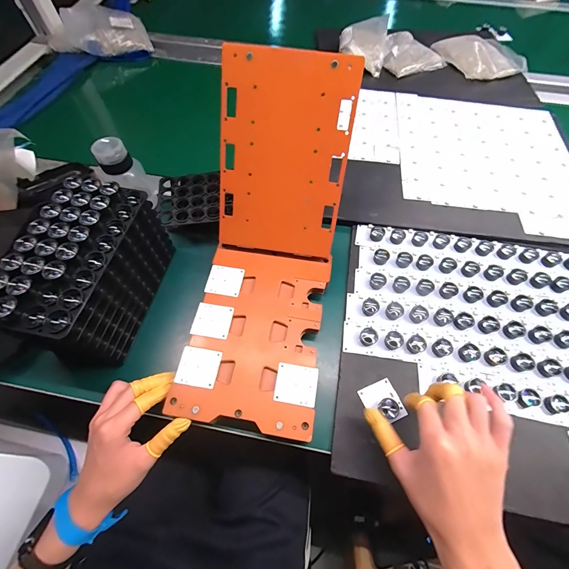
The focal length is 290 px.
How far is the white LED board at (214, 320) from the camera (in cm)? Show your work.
Edge pixels: (194, 317), (231, 324)
Physical size ≈ 4.8 cm
Apparent size = √((231 - 194)² + (324 - 317)²) = 38 px
Distance from the camera = focal length · physical size / apparent size = 290 · 4.8 / 38 = 36.6 cm
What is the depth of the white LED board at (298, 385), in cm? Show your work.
Edge pixels: (275, 382), (316, 389)
Physical size ≈ 4.9 cm
Apparent size = √((316 - 275)² + (389 - 382)²) = 42 px
Distance from the camera = focal length · physical size / apparent size = 290 · 4.9 / 42 = 33.8 cm
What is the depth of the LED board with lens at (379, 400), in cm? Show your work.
Edge pixels: (371, 384), (393, 423)
Physical size ≈ 5.4 cm
Apparent size = √((393 - 371)² + (423 - 384)²) = 45 px
Distance from the camera = focal length · physical size / apparent size = 290 · 5.4 / 45 = 34.8 cm
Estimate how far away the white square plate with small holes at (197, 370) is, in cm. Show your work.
Edge pixels: (178, 363), (218, 371)
Physical size ≈ 4.8 cm
Apparent size = √((218 - 178)² + (371 - 363)²) = 41 px
Distance from the camera = focal length · physical size / apparent size = 290 · 4.8 / 41 = 34.0 cm
